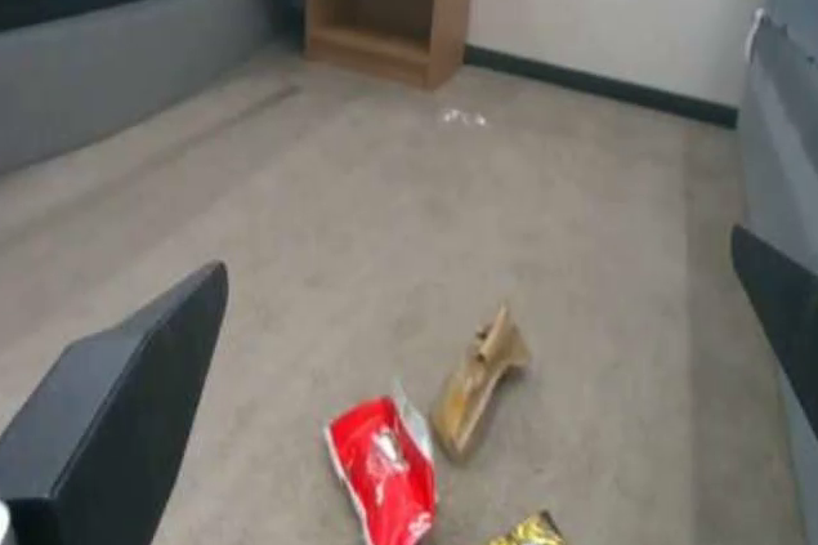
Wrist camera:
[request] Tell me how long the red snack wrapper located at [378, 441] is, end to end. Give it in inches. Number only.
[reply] 6
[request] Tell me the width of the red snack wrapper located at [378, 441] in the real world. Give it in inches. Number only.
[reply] 3
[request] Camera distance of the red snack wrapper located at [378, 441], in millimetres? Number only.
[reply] 639
